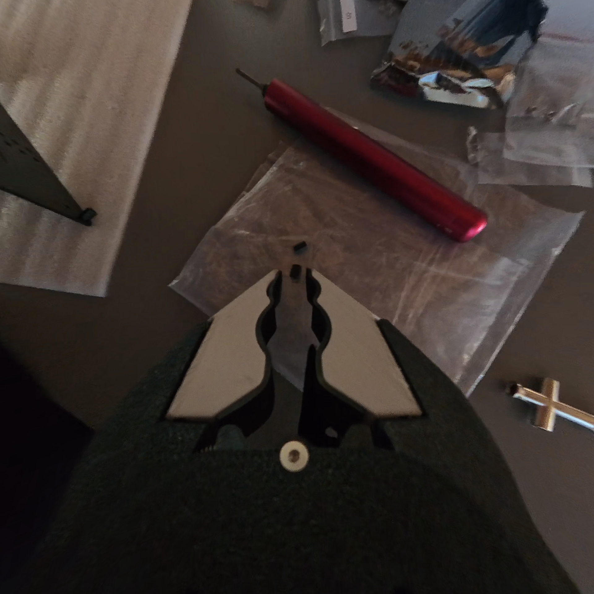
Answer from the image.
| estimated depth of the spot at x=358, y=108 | 176 mm |
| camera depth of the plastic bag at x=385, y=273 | 153 mm |
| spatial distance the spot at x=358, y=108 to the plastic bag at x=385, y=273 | 122 mm |
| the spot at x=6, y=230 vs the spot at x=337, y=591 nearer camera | the spot at x=337, y=591 |
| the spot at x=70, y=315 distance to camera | 167 mm |
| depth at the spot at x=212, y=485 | 47 mm |
